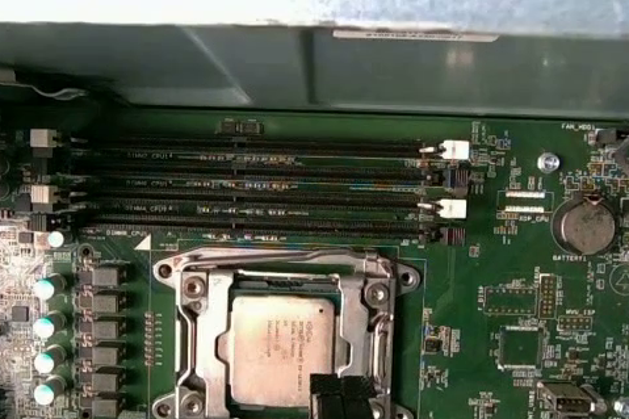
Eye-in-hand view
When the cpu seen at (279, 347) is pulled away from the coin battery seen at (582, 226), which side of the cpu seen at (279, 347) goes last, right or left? Right
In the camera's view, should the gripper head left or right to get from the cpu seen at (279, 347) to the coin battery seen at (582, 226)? Right
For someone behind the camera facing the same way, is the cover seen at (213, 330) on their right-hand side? No
